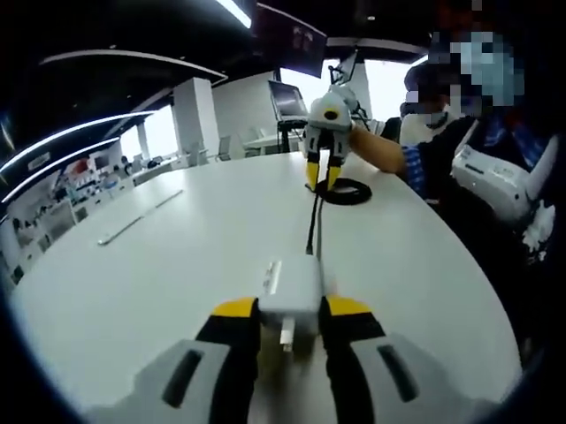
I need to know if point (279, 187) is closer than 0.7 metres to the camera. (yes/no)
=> yes
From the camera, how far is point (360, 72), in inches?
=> 137.8 inches
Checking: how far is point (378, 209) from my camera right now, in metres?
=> 0.247 metres
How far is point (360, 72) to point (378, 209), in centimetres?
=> 509.9 centimetres
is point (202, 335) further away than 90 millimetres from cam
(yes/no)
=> no
